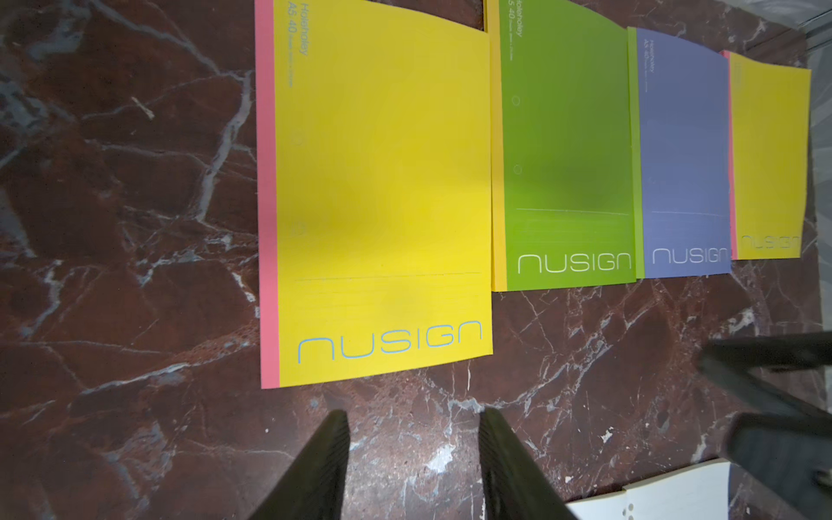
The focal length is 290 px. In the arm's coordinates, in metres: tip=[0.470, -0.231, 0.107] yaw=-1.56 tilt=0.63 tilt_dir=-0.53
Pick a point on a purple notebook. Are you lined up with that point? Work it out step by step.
Purple notebook: pixel (680, 114)
Where the gripper would land if it went straight down: (364, 357)
Gap right in the image: about 0.300 m
Gap up in the image: about 0.190 m
Image right, in the arm's axes = (cos(yaw), sin(yaw)) = (cos(-1.56), sin(-1.56)) = (0.011, -1.000)
Image up, in the arm's axes = (-sin(yaw), cos(yaw)) = (1.000, 0.011)
Move = gap right * image right + gap up * image up = 0.300 * (0.011, -1.000) + 0.190 * (1.000, 0.011) = (0.193, -0.298) m
New position = tip + move = (0.470, -0.231) + (0.193, -0.298) = (0.663, -0.529) m
Distance to move = sqrt(0.193^2 + (-0.298)^2) = 0.355 m
Lined up (within 0.02 m)? 0.355 >= 0.02, so no
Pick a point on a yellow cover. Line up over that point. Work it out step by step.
Yellow cover: pixel (382, 102)
Where the gripper would land if it went straight down: (364, 357)
Gap right in the image: about 0.010 m
Gap up in the image: about 0.147 m
Image right, in the arm's axes = (cos(yaw), sin(yaw)) = (cos(-1.56), sin(-1.56)) = (0.011, -1.000)
Image up, in the arm's axes = (-sin(yaw), cos(yaw)) = (1.000, 0.011)
Move = gap right * image right + gap up * image up = 0.010 * (0.011, -1.000) + 0.147 * (1.000, 0.011) = (0.147, -0.008) m
New position = tip + move = (0.470, -0.231) + (0.147, -0.008) = (0.617, -0.239) m
Distance to move = sqrt(0.147^2 + (-0.008)^2) = 0.147 m
Lined up already (within 0.02 m)? 0.147 >= 0.02, so no
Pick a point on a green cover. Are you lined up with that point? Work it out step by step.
Green cover: pixel (570, 239)
Where the gripper would land if it went straight down: (364, 357)
Gap right in the image: about 0.159 m
Gap up in the image: about 0.071 m
Image right, in the arm's axes = (cos(yaw), sin(yaw)) = (cos(-1.56), sin(-1.56)) = (0.011, -1.000)
Image up, in the arm's axes = (-sin(yaw), cos(yaw)) = (1.000, 0.011)
Move = gap right * image right + gap up * image up = 0.159 * (0.011, -1.000) + 0.071 * (1.000, 0.011) = (0.073, -0.158) m
New position = tip + move = (0.470, -0.231) + (0.073, -0.158) = (0.543, -0.389) m
Distance to move = sqrt(0.073^2 + (-0.158)^2) = 0.174 m
Lined up (within 0.02 m)? 0.174 >= 0.02, so no
